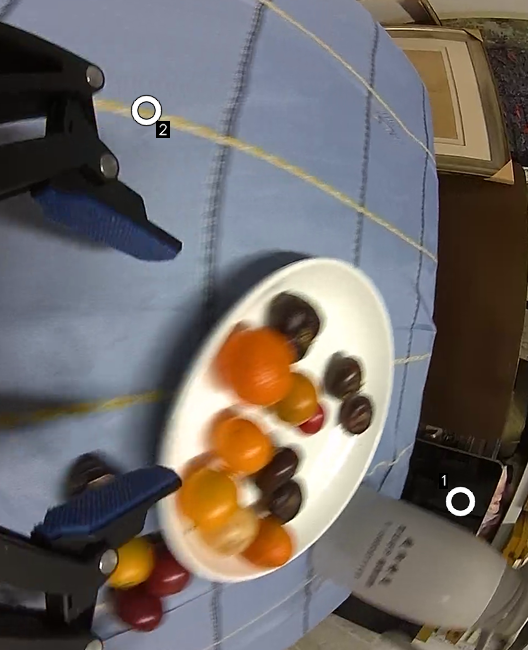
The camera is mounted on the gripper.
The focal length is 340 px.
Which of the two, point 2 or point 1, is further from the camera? point 1
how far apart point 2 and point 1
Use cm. roughly 124.7 centimetres
